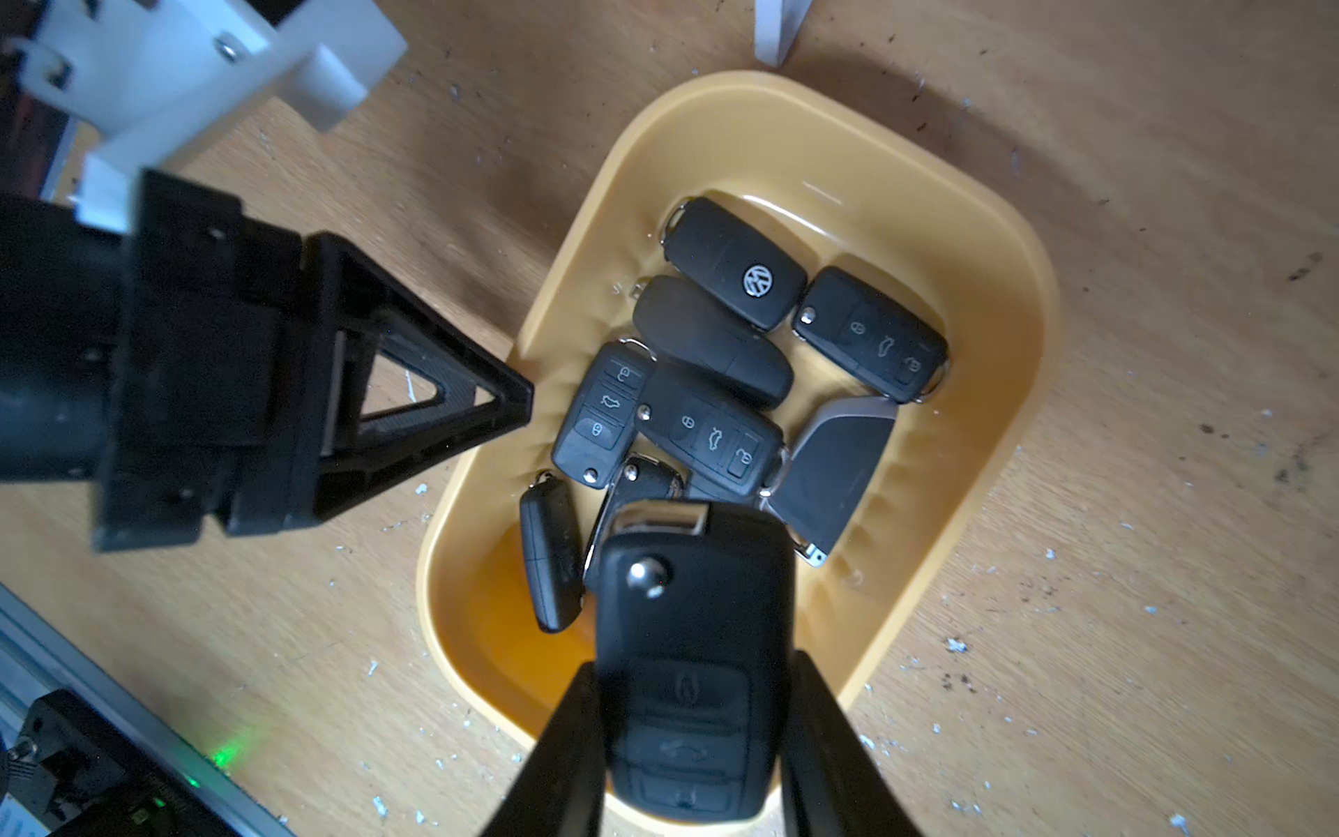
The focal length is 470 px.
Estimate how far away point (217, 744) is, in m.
0.287
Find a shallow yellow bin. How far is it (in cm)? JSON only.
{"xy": [862, 204], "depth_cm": 19.3}
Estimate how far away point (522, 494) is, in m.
0.216
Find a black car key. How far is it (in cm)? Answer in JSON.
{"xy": [722, 254], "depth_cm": 20.7}
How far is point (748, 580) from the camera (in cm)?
7.4
